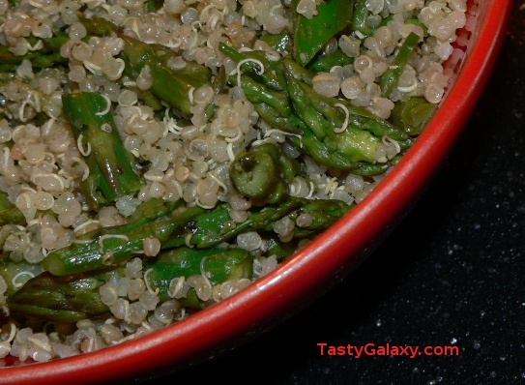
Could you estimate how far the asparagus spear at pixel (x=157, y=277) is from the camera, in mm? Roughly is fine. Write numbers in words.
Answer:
One hundred sixty-nine millimetres.
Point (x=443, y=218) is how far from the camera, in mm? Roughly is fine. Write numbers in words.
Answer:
One hundred ninety-five millimetres.
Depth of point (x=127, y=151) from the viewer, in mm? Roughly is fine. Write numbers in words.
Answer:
One hundred seventy-five millimetres.
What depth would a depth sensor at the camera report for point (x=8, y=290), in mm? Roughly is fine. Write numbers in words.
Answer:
One hundred seventy-four millimetres.
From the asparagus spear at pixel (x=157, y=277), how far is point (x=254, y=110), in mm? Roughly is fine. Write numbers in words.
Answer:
Thirty-two millimetres.
